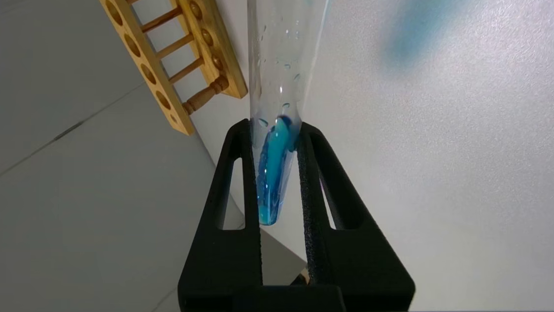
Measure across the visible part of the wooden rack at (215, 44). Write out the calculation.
True span ≈ 9.4 cm
Opposite edges: (129, 54), (216, 5)
Apparent span = √((216 - 129)² + (54 - 5)²) = 100 px
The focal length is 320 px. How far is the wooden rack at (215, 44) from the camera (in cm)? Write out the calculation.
Distance = focal length · true span / apparent span = 320 · 9.4 / 100 = 30.1 cm
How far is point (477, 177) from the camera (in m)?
0.208
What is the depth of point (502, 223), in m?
0.216
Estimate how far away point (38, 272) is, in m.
0.501
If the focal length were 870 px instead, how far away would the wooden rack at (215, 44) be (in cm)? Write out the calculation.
Distance = focal length · true span / apparent span = 870 · 9.4 / 100 = 81.8 cm
